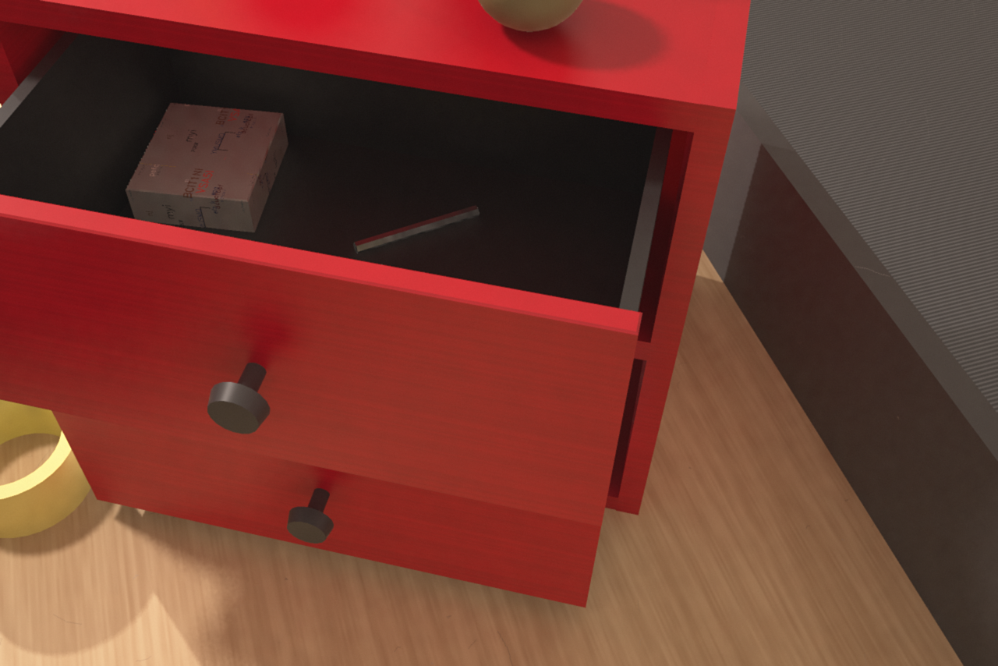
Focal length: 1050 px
camera distance difference the point at column 880, row 83 vs the point at column 405, row 410 (inches): 81
camera distance difference the box at column 209, row 168 vs the point at column 610, row 442 (inches): 7
distance from the point at column 66, row 458 to the box at column 209, row 168 (inches): 9
range to the point at column 391, row 660 (inches): 26
the point at column 66, row 458 observed depth (inches): 28
direct distance the point at column 405, row 410–the point at column 391, row 660 (inches): 10
real distance the point at column 441, row 547 to the point at column 44, row 52 (inches): 14
